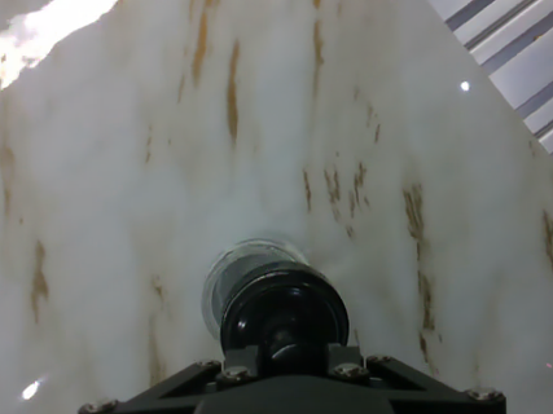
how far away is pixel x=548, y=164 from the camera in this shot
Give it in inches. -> Pixel x=548, y=164 sits about 15.8 inches away.
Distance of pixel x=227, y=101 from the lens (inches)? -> Maybe 16.1 inches.
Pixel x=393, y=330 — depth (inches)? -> About 15.9 inches.
